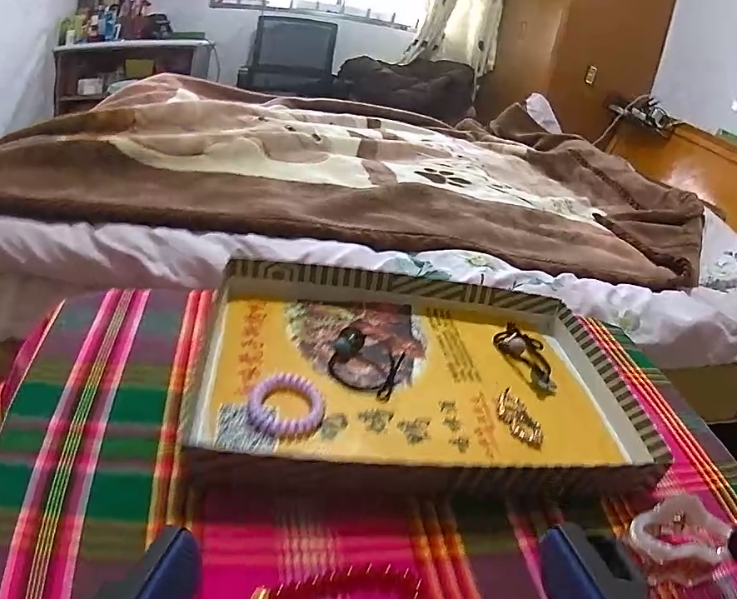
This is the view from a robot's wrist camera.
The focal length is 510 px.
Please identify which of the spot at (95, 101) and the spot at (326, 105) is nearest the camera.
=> spot at (326, 105)
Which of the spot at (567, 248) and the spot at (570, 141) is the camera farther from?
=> spot at (570, 141)
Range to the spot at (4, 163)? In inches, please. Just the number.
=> 24.9
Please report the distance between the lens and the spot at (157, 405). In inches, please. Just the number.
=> 12.2
